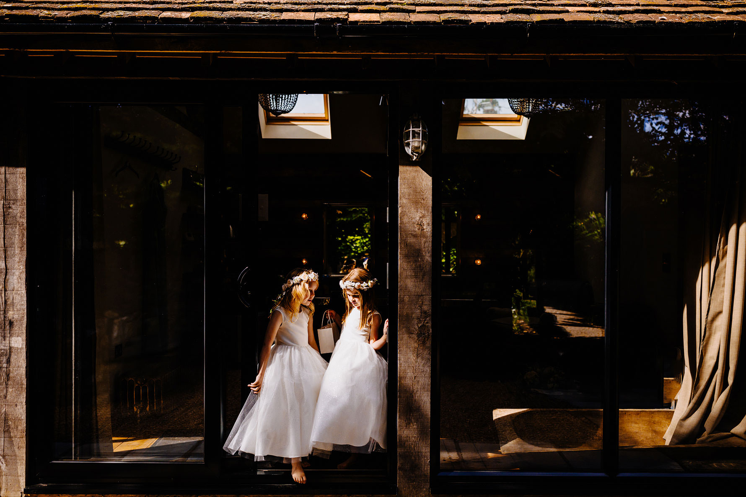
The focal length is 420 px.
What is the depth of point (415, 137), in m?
2.803
